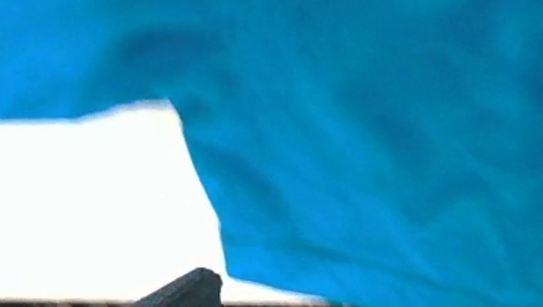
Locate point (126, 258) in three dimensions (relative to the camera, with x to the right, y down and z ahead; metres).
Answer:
(-0.057, 0.043, 0.267)

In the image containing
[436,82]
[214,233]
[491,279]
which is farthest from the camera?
[214,233]

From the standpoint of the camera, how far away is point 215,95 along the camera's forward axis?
0.216 m

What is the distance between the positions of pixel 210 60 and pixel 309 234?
6.8 centimetres

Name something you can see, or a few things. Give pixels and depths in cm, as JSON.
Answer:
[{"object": "sleeve", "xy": [458, 149], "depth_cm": 19.2}]

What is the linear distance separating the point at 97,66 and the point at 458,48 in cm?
12.0

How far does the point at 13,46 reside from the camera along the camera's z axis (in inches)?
9.29

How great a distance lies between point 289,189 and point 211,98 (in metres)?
0.040

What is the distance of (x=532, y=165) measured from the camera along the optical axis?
0.185 meters

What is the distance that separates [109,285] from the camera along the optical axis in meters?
0.278

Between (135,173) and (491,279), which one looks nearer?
(491,279)

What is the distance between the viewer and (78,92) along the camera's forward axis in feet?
0.771

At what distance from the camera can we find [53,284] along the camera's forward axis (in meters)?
0.289

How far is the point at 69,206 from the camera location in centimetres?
26.4

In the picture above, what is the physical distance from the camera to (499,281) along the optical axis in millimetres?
206

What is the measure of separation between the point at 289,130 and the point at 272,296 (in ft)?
0.242

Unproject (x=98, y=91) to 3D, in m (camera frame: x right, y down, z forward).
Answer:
(-0.057, -0.020, 0.232)

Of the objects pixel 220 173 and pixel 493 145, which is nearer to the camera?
pixel 493 145
